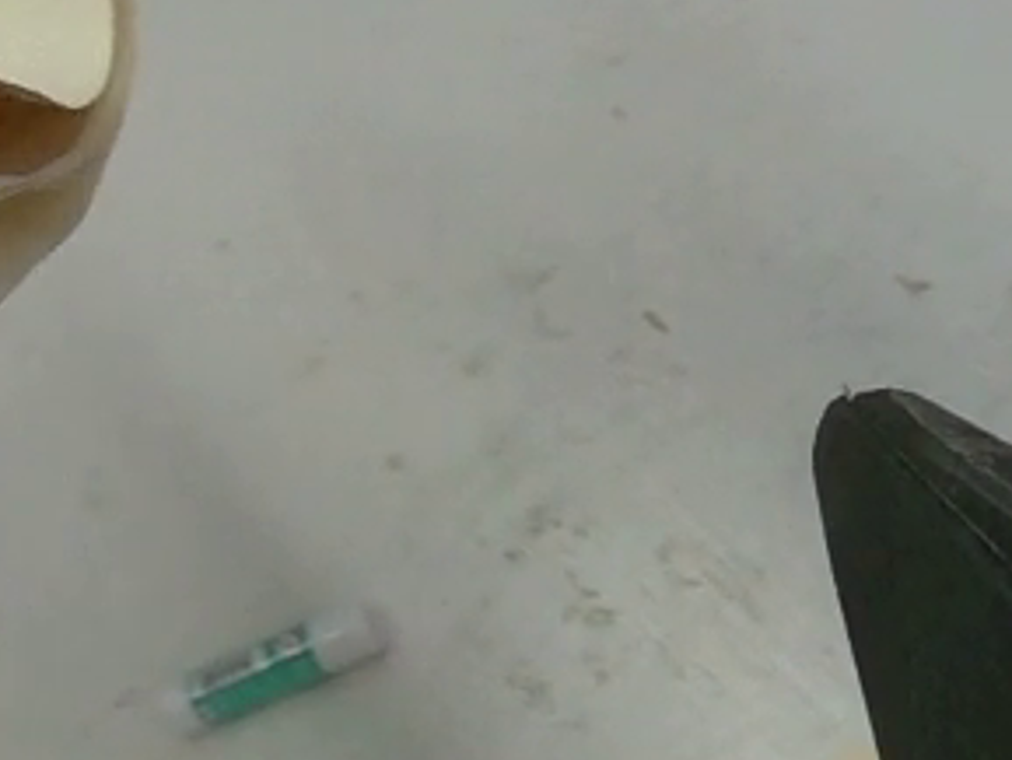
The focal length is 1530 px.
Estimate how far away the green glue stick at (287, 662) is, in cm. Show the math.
True size ~ 8.4 cm
Edge pixels: (173, 714), (381, 620)
Size in the image = sqrt((381 - 173)**2 + (714 - 620)**2) = 228 px
Distance from the camera = focal length * true size / size in the image = 1530 * 8.4 / 228 = 56.4 cm
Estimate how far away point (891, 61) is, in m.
0.587
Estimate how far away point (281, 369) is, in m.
0.609
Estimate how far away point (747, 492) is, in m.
0.518
